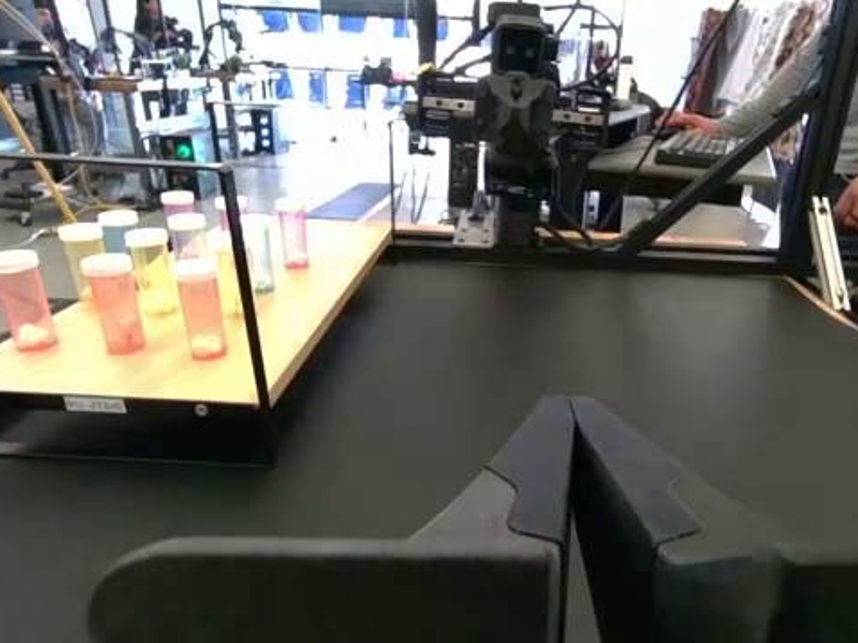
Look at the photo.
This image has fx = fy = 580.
**Of the pink bottle at pixel (11, 264) and the cap at pixel (79, 230), which one is farther from the camera?**
The cap.

**How far does the pink bottle at pixel (11, 264) extend at its longest? A rough figure will do.**
Approx. 6 cm.

